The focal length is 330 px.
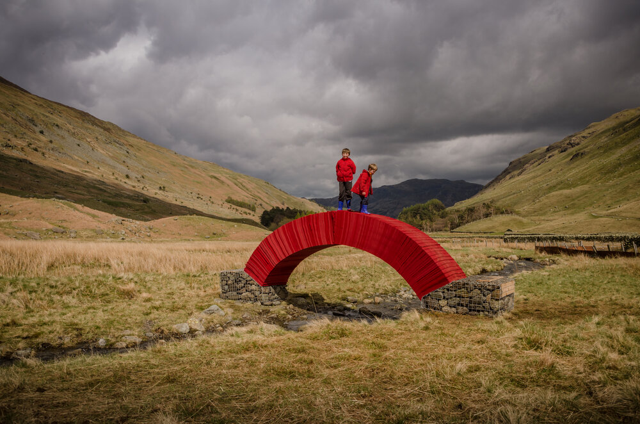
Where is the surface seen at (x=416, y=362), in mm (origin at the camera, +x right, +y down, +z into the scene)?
(1815, 2840, 6309)

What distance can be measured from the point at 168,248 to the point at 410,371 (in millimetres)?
28676

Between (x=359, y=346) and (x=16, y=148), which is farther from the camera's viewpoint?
(x=16, y=148)

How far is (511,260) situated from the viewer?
107 feet

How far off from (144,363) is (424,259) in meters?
8.32

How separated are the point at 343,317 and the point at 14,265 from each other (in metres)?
16.2

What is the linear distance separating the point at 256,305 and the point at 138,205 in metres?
70.3

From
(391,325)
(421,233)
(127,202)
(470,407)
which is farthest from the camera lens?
(127,202)

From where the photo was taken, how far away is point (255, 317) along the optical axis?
1418 cm

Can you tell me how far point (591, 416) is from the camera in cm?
407

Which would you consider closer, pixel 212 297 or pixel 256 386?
pixel 256 386

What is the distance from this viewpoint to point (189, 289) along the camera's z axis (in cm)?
1694

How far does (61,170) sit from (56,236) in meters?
50.7

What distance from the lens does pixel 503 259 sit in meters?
33.3

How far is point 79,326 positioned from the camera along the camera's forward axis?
1191 centimetres

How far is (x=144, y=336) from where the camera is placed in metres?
11.6

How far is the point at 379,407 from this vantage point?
15.6ft

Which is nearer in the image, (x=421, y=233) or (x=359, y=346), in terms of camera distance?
(x=359, y=346)

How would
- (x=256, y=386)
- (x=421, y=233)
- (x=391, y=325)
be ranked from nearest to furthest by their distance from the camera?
1. (x=256, y=386)
2. (x=391, y=325)
3. (x=421, y=233)

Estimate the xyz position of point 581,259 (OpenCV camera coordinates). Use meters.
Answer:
(20.03, 3.60, 25.64)

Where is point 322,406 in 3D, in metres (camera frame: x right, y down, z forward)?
(0.04, 2.79, 4.82)

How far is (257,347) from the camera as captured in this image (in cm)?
800

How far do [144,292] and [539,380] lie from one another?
1594cm
